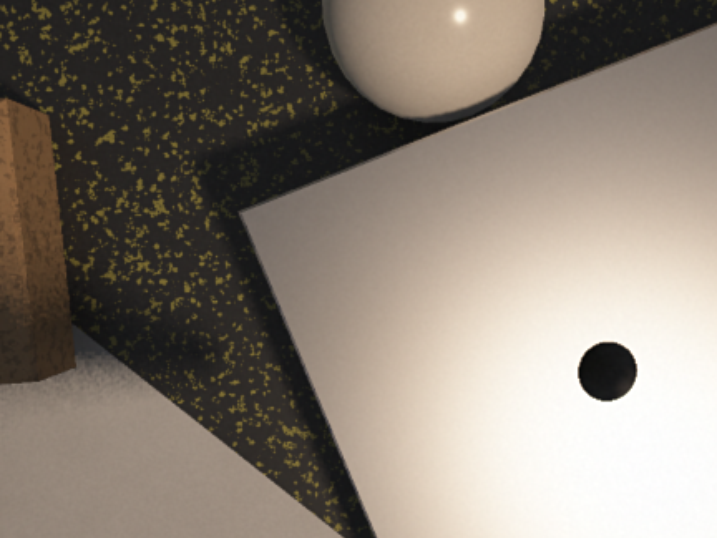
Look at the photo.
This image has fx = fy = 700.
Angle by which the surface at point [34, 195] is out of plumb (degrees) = 0
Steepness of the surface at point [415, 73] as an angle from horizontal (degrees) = 50
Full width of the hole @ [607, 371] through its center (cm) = 1.1
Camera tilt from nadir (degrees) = 2
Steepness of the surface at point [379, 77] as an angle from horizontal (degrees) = 63
